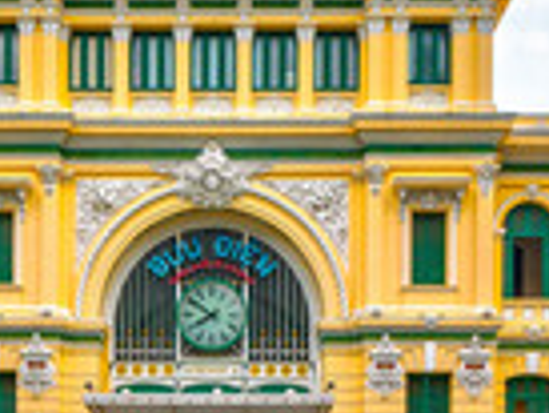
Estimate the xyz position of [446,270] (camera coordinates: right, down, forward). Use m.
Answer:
(4.12, 1.52, 36.18)

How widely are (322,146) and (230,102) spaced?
2549 mm

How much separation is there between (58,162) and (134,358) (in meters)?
5.29

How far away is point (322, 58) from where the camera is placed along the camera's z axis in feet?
121

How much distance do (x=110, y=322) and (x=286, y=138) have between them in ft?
20.8

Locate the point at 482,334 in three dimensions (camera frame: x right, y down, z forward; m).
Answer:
(4.94, 3.03, 35.98)

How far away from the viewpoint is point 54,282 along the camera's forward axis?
35860 mm

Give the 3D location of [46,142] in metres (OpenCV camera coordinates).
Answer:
(-5.51, -1.55, 35.64)

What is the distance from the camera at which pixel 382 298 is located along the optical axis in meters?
36.0

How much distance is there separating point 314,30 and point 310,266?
19.1 ft

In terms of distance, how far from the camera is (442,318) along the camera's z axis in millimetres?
35763

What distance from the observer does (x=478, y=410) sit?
35.9m

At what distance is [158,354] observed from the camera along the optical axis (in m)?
37.0

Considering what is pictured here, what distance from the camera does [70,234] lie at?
36251 millimetres

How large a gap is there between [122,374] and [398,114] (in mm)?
9308

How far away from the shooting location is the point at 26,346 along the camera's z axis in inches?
1402

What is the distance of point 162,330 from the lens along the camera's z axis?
122 feet

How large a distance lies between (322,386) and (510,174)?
279 inches
